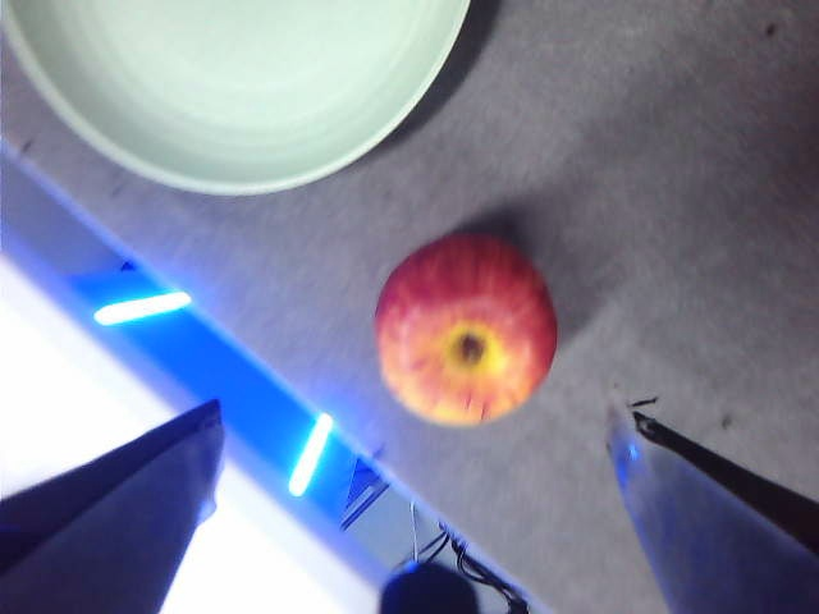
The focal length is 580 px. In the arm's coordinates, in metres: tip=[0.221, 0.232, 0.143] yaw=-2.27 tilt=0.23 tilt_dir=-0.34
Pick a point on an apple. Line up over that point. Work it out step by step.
Apple: pixel (467, 326)
Spot straight below the gripper: (434, 344)
Gap right in the image ≈ 0.012 m
Gap up in the image ≈ 0.007 m
Image right, in the arm's axes = (cos(yaw), sin(yaw)) = (cos(-2.27), sin(-2.27)) = (-0.644, -0.765)
Image up, in the arm's axes = (-sin(yaw), cos(yaw)) = (0.765, -0.644)
Move = gap right · image right + gap up · image up = 0.012 · (-0.644, -0.765) + 0.007 · (0.765, -0.644) = (-0.002, -0.014) m
New position = tip + move = (0.221, 0.232) + (-0.002, -0.014) = (0.219, 0.218) m
Distance to move = √((-0.002)² + (-0.014)²) = 0.014 m
Lined up already (within 0.02 m)? 0.014 < 0.02, so yes
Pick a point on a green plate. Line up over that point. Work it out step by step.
Green plate: pixel (245, 90)
Spot straight below the gripper: (434, 344)
Gap right in the image ≈ -0.087 m
Gap up in the image ≈ 0.099 m
Image right, in the arm's axes = (cos(yaw), sin(yaw)) = (cos(-2.27), sin(-2.27)) = (-0.644, -0.765)
Image up, in the arm's axes = (-sin(yaw), cos(yaw)) = (0.765, -0.644)
Move = gap right · image right + gap up · image up = -0.087 · (-0.644, -0.765) + 0.099 · (0.765, -0.644) = (0.132, 0.003) m
New position = tip + move = (0.221, 0.232) + (0.132, 0.003) = (0.353, 0.235) m
Distance to move = √(0.132² + 0.003²) = 0.132 m
Lined up already (within 0.02 m)? 0.132 ≥ 0.02, so no
